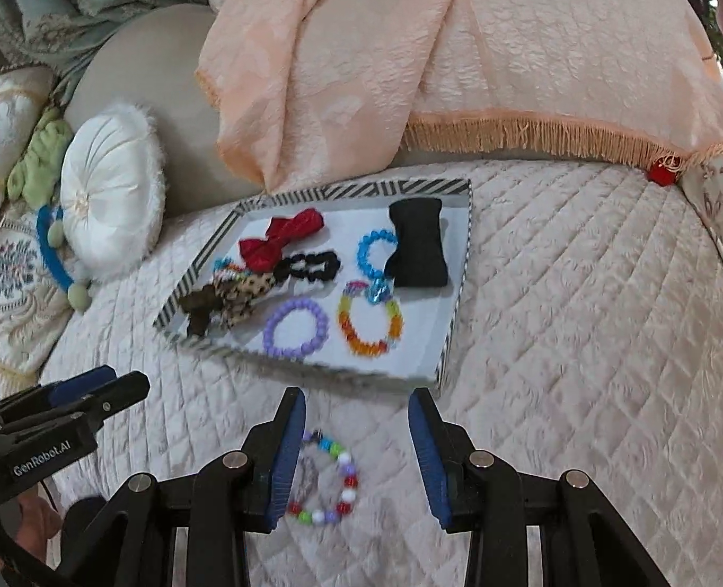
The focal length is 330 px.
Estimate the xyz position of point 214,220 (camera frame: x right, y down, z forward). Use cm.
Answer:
(-27.4, -14.1, 55.7)

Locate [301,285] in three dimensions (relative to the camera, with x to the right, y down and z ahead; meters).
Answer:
(-0.062, -0.009, 0.336)

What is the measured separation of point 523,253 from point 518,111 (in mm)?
198

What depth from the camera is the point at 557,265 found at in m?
0.256

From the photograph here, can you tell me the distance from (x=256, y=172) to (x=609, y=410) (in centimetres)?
56.6

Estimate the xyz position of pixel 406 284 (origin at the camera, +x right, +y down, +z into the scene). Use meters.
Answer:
(0.038, -0.007, 0.270)

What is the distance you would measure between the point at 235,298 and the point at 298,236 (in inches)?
4.16

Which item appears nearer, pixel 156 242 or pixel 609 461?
pixel 609 461

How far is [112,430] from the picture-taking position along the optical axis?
0.929 ft

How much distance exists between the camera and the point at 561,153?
34.3 cm

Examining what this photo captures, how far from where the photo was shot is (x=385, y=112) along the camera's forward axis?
1.191ft

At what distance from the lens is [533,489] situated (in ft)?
0.209

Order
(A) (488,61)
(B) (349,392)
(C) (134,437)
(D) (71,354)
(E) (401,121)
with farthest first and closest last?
(D) (71,354)
(E) (401,121)
(A) (488,61)
(C) (134,437)
(B) (349,392)

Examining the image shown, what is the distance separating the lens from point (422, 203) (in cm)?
30.2

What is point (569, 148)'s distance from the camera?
0.335m

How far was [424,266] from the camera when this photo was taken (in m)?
0.264

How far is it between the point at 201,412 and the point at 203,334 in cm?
8.9

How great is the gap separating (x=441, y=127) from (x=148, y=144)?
1.670 ft

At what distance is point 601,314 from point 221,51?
608 mm

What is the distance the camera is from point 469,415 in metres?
0.201

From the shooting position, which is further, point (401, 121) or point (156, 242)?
point (156, 242)

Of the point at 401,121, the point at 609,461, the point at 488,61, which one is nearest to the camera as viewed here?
the point at 609,461

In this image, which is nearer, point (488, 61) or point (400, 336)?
point (400, 336)
